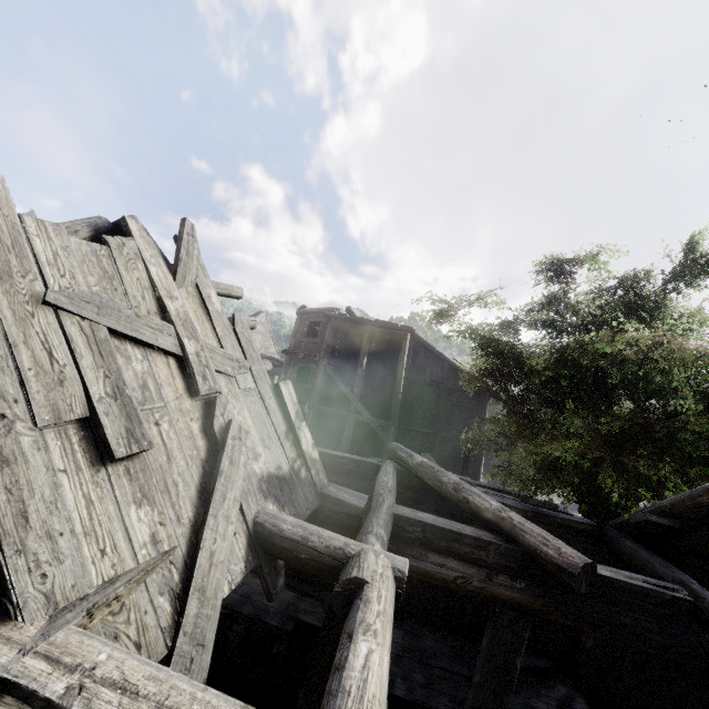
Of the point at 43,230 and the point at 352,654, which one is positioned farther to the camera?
the point at 43,230

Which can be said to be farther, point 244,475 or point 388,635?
point 244,475

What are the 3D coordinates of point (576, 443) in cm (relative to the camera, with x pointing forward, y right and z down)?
(810, 508, 204)

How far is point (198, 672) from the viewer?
289 centimetres

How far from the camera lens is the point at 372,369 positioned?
22453 millimetres

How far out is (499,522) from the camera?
5.58 meters

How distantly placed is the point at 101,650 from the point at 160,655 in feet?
2.75

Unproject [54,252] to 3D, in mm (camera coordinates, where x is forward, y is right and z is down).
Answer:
(3479, -2940, -1006)

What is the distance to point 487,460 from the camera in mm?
34906

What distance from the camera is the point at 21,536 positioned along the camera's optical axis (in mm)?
2346

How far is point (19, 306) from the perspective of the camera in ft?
9.77

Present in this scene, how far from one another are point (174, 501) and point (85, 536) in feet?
2.60

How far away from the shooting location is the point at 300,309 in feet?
71.3

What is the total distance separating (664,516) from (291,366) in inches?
701

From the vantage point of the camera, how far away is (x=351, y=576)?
11.0 feet

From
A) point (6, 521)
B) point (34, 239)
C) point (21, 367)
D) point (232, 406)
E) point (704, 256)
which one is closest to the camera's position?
point (6, 521)

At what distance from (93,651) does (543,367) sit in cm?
1198

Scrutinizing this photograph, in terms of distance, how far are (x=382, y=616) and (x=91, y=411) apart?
302 cm

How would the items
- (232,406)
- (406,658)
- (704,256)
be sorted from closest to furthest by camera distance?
(232,406) → (406,658) → (704,256)

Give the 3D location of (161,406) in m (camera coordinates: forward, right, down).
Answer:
(3.76, -2.05, 0.55)

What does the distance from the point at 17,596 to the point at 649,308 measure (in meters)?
14.1

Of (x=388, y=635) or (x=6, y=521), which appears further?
(x=388, y=635)

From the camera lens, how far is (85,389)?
3096 millimetres
